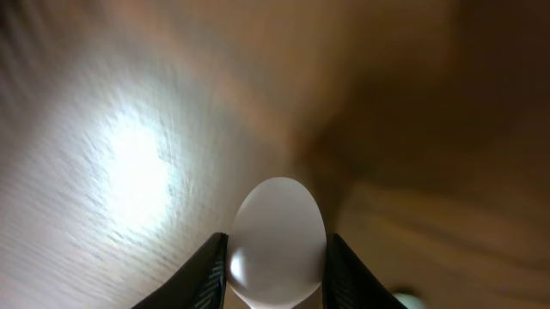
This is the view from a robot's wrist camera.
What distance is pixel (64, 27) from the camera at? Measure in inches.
4.8
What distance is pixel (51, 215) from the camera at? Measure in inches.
6.0
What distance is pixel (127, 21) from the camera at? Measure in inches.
4.7
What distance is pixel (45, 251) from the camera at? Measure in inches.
6.3
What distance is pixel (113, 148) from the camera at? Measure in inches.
5.5
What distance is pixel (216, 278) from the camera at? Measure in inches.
3.3
